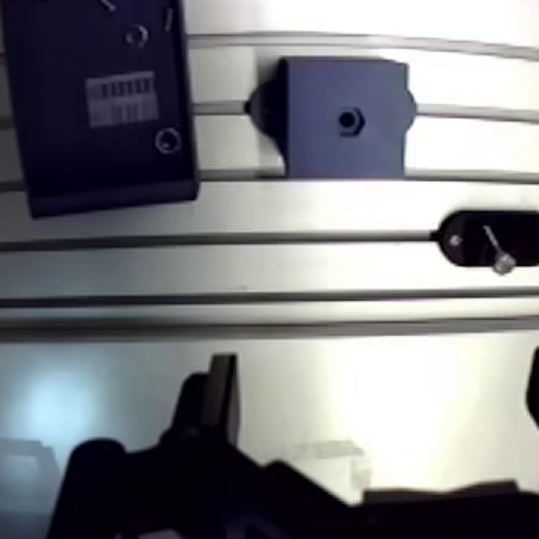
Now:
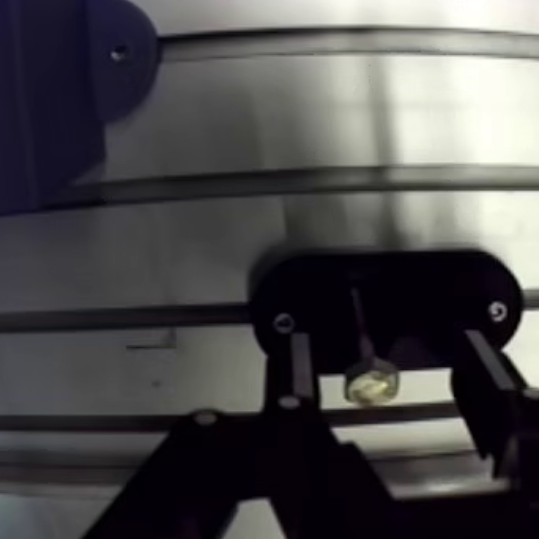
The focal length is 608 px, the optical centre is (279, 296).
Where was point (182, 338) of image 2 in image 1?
[404, 247]
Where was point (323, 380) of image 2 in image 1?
[470, 269]
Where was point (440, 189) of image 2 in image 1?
[529, 183]
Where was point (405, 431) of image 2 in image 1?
[502, 302]
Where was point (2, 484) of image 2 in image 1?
[285, 334]
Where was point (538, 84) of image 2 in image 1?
out of view
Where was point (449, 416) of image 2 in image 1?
[523, 296]
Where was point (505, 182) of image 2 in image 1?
out of view
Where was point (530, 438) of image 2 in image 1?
on the gripper
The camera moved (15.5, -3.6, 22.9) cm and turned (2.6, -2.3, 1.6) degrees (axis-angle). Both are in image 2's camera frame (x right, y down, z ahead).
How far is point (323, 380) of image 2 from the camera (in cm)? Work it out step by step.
Same point in image 1: (470, 269)
Lens distortion: too large to triangulate
Depth ≈ 23.9 cm
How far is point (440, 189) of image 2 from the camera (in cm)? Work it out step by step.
Same point in image 1: (529, 183)
Lens distortion: too large to triangulate
Depth ≈ 21.4 cm
